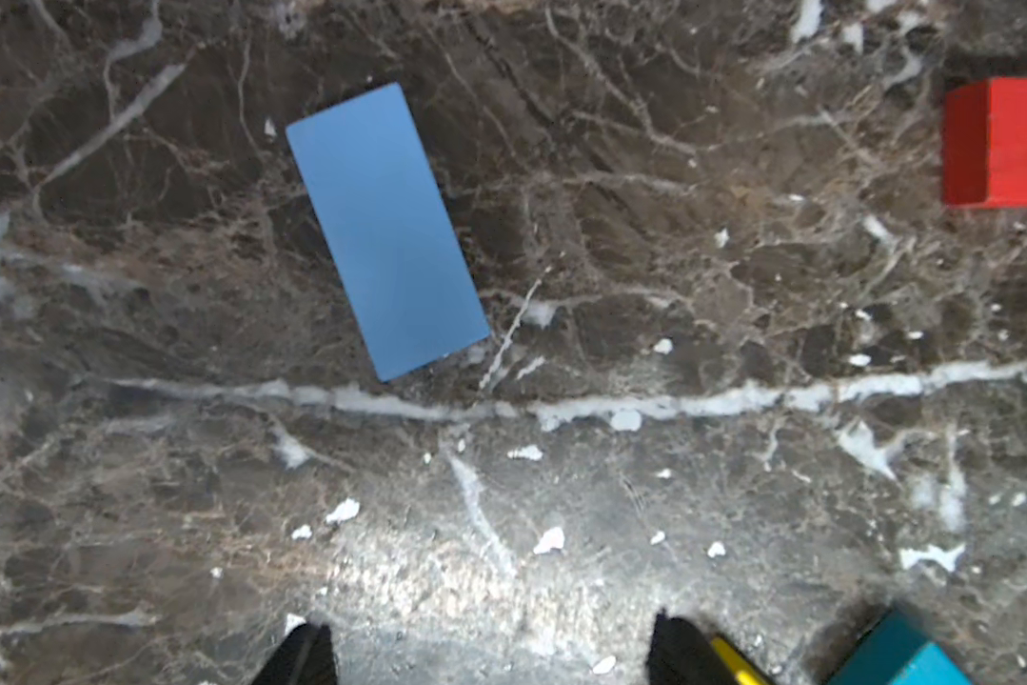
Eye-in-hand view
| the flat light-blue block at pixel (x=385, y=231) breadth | 1.1 in |
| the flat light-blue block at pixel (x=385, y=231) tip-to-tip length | 2.4 in |
